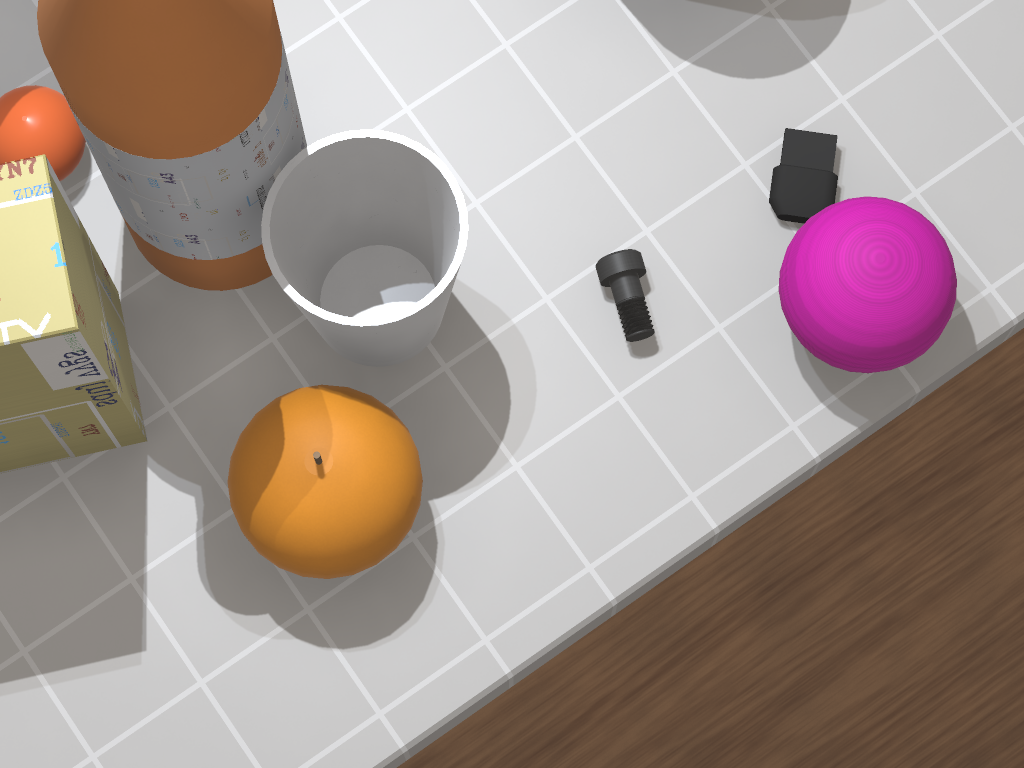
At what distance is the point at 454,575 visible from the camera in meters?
0.937

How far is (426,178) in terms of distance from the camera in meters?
0.895

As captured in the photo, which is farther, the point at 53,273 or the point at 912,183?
the point at 912,183

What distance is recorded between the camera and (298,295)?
867mm

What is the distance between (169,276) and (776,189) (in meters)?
0.240

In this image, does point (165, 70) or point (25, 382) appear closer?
point (165, 70)

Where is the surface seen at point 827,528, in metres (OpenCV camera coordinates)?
(0.216, 0.099, 1.684)

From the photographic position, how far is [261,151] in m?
0.852

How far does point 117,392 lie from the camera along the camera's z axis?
0.878 meters

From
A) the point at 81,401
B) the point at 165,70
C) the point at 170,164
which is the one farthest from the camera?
the point at 81,401

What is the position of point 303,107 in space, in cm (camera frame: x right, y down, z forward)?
(-8.3, -11.1, 98.6)

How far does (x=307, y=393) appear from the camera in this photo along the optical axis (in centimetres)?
89.9

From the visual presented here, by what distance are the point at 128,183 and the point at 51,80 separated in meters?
0.150

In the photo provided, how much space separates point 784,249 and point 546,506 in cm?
14.0

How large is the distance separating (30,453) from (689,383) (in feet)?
0.831

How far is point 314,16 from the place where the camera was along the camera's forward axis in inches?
39.20

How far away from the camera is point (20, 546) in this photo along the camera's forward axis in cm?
94.0
